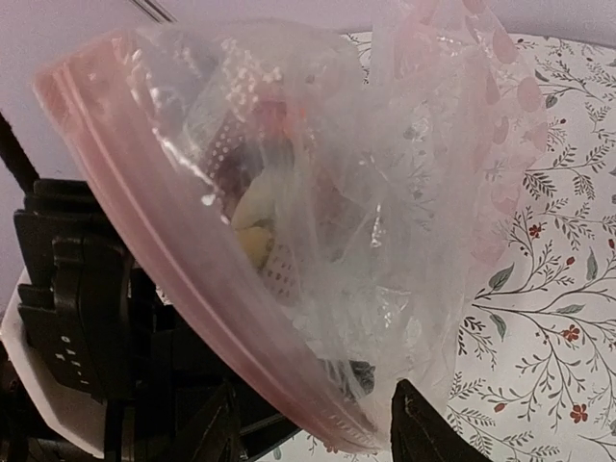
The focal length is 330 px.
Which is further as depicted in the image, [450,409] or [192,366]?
[450,409]

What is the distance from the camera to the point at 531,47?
330 mm

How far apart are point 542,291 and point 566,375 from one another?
84 mm

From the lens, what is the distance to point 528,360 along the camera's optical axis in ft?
0.771

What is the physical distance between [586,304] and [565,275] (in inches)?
1.40

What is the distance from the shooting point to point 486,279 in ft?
0.931

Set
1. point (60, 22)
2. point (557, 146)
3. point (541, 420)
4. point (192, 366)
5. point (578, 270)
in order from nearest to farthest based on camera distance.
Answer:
point (192, 366) < point (541, 420) < point (578, 270) < point (557, 146) < point (60, 22)

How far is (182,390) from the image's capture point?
0.102 m

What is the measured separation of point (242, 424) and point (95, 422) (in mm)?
52

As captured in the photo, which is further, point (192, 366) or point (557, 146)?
point (557, 146)

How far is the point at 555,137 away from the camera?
28.4 centimetres

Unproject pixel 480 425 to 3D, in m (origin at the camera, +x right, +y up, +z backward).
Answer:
(0.156, -0.179, -0.235)

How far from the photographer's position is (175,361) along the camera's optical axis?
0.353 ft

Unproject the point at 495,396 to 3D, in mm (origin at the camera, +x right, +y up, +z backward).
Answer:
(169, -152, -239)

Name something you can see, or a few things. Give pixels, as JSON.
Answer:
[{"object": "zip-top bag", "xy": [385, 241]}, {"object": "zipper", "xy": [164, 221]}]

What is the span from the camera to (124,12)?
56.9 centimetres

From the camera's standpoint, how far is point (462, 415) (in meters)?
0.248

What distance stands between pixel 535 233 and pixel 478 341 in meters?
0.119
